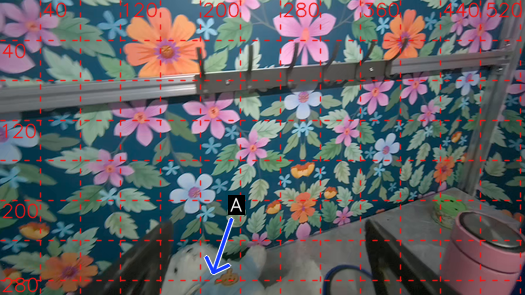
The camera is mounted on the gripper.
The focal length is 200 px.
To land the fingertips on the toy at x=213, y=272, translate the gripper 10.1 cm left, 28.3 cm down and 12.8 cm forward.
